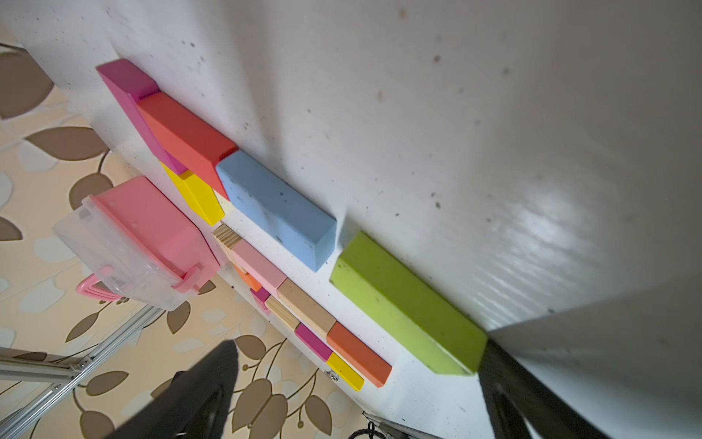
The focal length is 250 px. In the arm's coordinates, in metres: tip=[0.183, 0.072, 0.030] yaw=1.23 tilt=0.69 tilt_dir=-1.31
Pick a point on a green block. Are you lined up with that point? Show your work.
Green block: at (406, 303)
Spot straight below the gripper: (376, 323)
Offset right in the picture ≈ 0.008 m
Offset up in the picture ≈ 0.021 m
Picture right, in the arm's axes = (cos(yaw), sin(yaw)) = (cos(1.23), sin(1.23)) = (0.334, 0.942)
Picture up, in the arm's axes = (-sin(yaw), cos(yaw)) = (-0.942, 0.334)
Move = offset right × picture right + offset up × picture up = 0.008 × (0.334, 0.942) + 0.021 × (-0.942, 0.334) = (-0.017, 0.015) m
Goal = tip + move = (0.183, 0.072) + (-0.017, 0.015) = (0.166, 0.087) m
Distance to move = √((-0.017)² + 0.015²) = 0.023 m
Lined up (within 0.02 m)? 0.023 ≥ 0.02, so no
